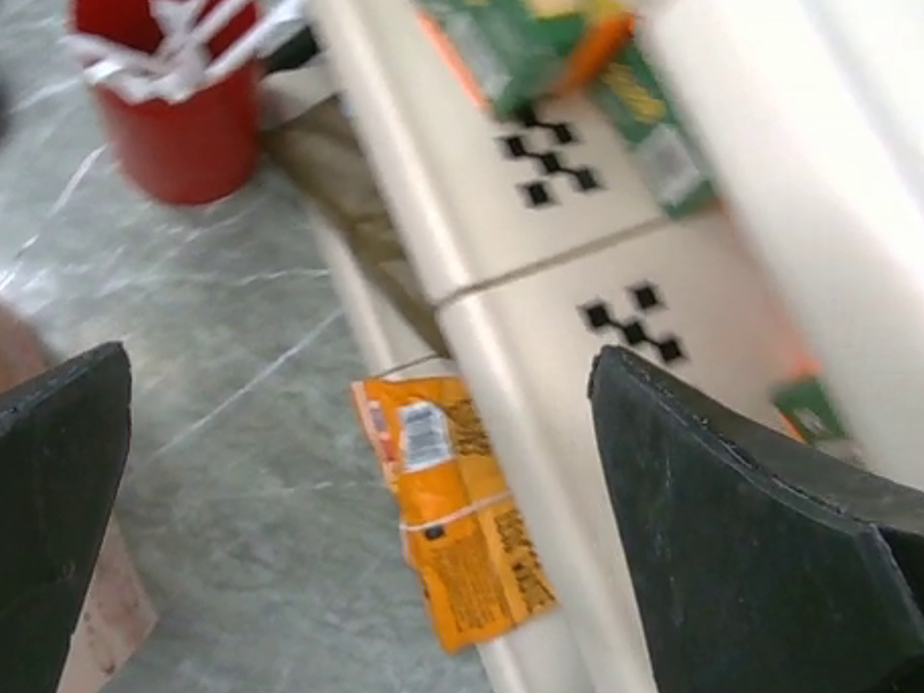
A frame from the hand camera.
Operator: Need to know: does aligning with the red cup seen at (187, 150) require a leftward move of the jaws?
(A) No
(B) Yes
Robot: B
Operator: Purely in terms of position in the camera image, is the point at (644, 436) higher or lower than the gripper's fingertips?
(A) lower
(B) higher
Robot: A
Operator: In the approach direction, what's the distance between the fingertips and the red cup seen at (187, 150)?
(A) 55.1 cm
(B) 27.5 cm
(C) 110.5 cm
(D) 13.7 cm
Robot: B
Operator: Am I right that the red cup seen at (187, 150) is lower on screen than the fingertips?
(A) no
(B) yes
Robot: A
